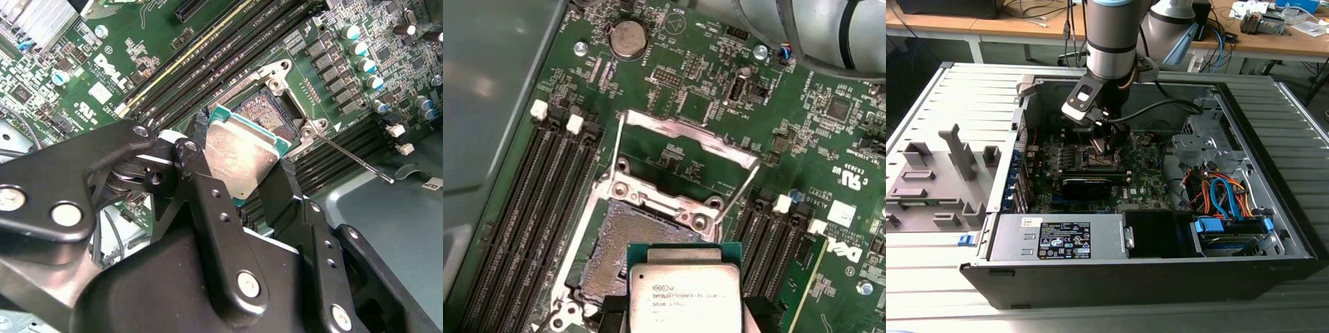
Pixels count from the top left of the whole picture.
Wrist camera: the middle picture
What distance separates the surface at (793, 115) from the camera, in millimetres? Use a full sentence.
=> From where the picture was taken, the surface at (793, 115) is about 218 mm away.
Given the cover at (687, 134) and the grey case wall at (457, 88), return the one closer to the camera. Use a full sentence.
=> From the camera's viewpoint, the closer of the cover at (687, 134) and the grey case wall at (457, 88) is the grey case wall.
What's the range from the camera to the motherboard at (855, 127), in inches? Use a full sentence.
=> The camera sees the motherboard at (855, 127) at a depth of 8.6 in.
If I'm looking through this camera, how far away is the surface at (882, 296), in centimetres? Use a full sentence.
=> Seen from the camera, the surface at (882, 296) lies at a depth of 22.1 cm.
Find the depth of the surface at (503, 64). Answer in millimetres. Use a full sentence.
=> Relative to the camera, the surface at (503, 64) sits at a depth of 181 mm.
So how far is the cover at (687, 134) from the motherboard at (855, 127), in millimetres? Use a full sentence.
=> Measured in 3D, the distance from the cover at (687, 134) to the motherboard at (855, 127) is 93 mm.
